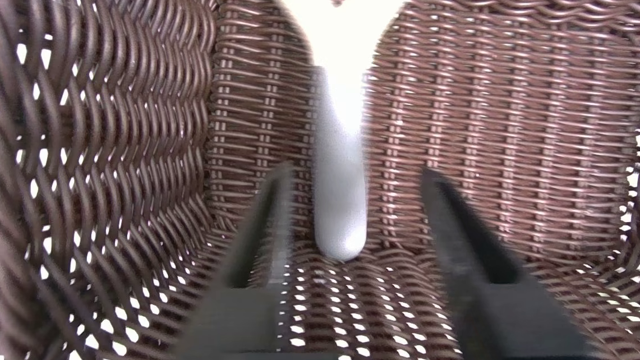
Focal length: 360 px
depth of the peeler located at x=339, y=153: 14 centimeters
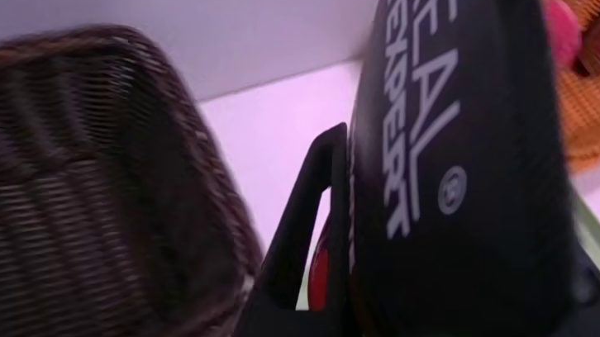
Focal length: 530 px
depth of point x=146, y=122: 35 centimeters
